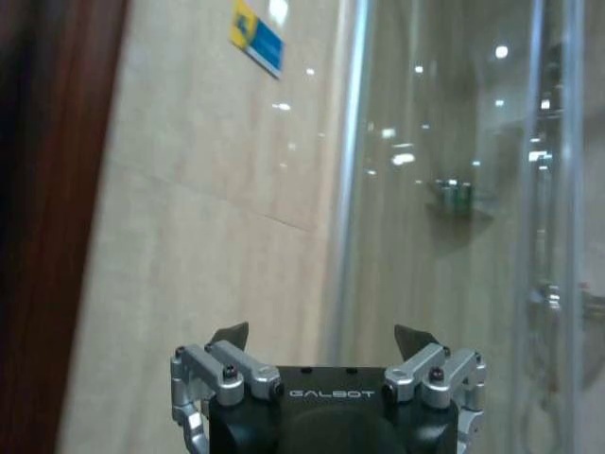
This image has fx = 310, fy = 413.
[request] How far would I have to move to get from the spot at [233, 54] to the spot at [71, 36] in a straight line?
a: 0.40m
b: 0.24m
c: 0.14m
[reply] b
[request] Is the spot at [25, 147] farther from the camera than the spot at [233, 54], or is it the other way around?
a: the spot at [25, 147]
b: the spot at [233, 54]
[reply] b
[request] Given the spot at [105, 157] and the spot at [175, 67], return the one farther from the camera.
a: the spot at [175, 67]
b: the spot at [105, 157]
[reply] a
[request] distance camera the spot at [263, 95]
a: 0.35m
b: 0.59m
[reply] b
[request] Tell me the distance from the viewpoint to the spot at [71, 36].
a: 0.23m
b: 0.38m
[reply] b
[request] Find the distance between the spot at [175, 67] and the spot at [105, 157].
a: 0.32m
b: 0.15m
c: 0.07m
[reply] b
[request] How far is it from the spot at [25, 147] over to the spot at [259, 90]?
a: 0.35m
b: 0.54m
[reply] a
